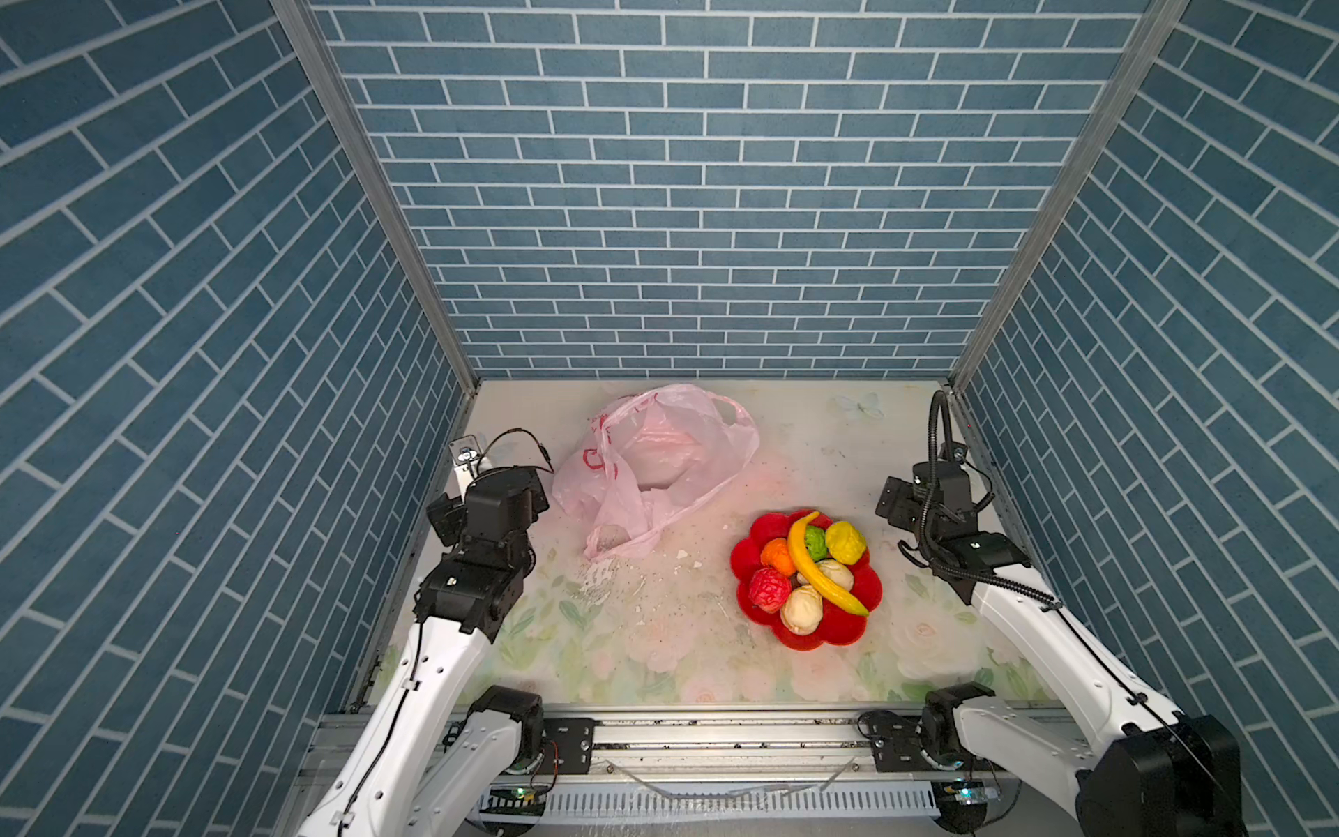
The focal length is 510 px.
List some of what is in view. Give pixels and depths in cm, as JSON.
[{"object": "red fake strawberry", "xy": [768, 587], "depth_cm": 83.3}]
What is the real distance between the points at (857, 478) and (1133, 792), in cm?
69.6
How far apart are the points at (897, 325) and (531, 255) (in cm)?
79.7
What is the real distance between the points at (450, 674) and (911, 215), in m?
1.004
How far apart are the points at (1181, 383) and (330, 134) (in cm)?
130.8
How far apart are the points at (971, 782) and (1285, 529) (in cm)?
50.2
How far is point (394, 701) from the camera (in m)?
0.440
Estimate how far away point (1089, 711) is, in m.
0.443
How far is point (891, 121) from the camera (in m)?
0.829
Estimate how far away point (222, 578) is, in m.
0.610
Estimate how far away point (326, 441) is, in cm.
78.6
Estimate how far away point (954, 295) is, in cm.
109.4
